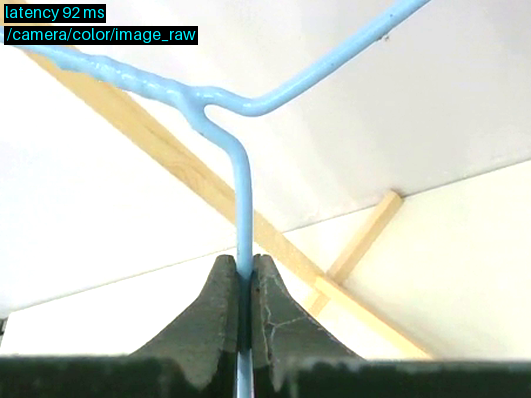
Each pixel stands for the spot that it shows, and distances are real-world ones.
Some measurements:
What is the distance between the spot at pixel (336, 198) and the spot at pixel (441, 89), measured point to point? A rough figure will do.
188 mm
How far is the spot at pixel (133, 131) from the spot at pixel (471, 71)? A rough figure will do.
299 mm
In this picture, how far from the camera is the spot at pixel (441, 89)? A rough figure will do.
472 mm
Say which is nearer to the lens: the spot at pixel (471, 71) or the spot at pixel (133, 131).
the spot at pixel (133, 131)
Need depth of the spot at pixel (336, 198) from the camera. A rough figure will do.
612 mm
